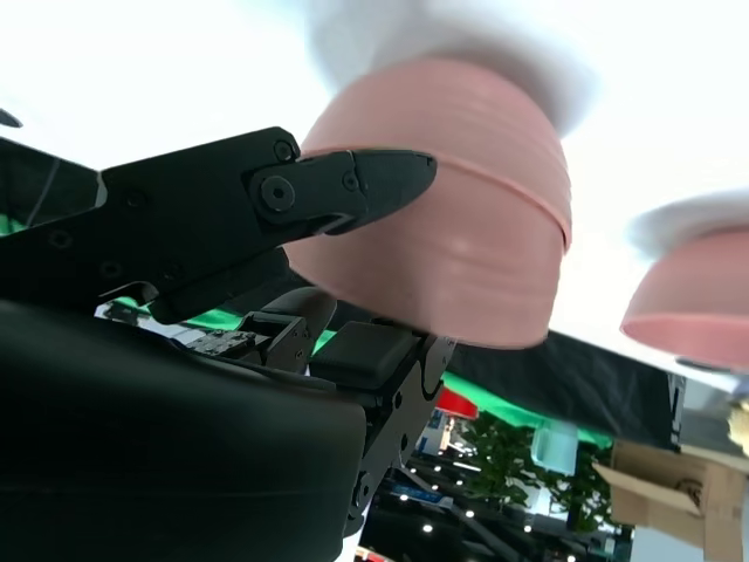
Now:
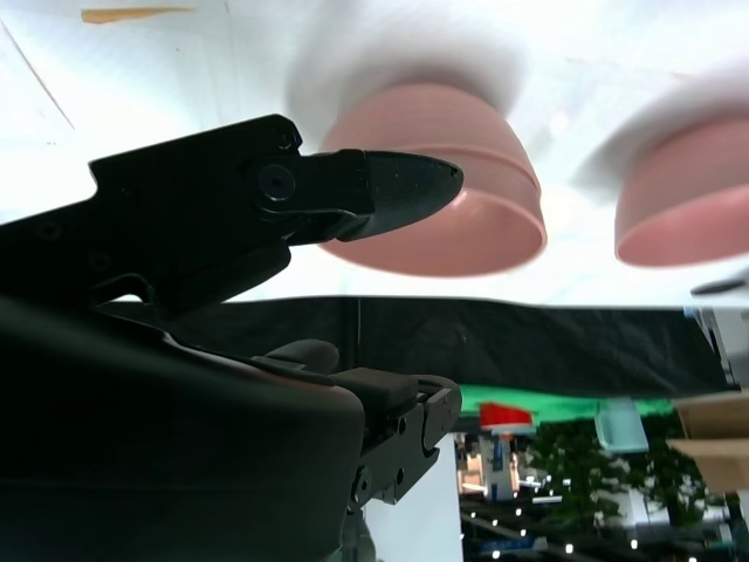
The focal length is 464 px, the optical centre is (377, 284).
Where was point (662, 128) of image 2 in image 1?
[728, 216]
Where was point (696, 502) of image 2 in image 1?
[596, 517]
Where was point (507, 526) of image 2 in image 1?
[422, 477]
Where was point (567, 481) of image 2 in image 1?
[490, 459]
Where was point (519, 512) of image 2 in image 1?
[437, 469]
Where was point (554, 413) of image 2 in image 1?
[499, 414]
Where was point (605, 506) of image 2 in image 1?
[515, 493]
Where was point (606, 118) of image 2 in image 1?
[672, 186]
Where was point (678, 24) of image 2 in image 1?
out of view
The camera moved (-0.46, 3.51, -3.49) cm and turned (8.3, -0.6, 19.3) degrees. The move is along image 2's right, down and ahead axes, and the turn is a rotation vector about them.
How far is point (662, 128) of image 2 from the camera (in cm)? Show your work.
Same point in image 1: (728, 216)
Lens distortion: small
With the camera's turn undone = (728, 216) rotated by (-8.3, 0.6, -19.3) degrees = (695, 172)
Shift in y = 172 − 128 = 44 px
Pixels from centre = 172 − 284 = -112 px
Depth = (focal length × move down − pixels from centre × move ahead) / shift = (464 × 3.51 − (-112) × (-3.49)) / 44 = (1628.64 − 390.88) / 44 = 1237.76 / 44 = 28.1 cm
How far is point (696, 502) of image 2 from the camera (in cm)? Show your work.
Same point in image 1: (596, 517)
Lens distortion: small
With the camera's turn undone = (596, 517) rotated by (-8.3, 0.6, -19.3) degrees = (701, 511)
Shift in y = 511 − 502 = 9 px, too small to triangulate
Estimated depth ≈ 327.2 cm
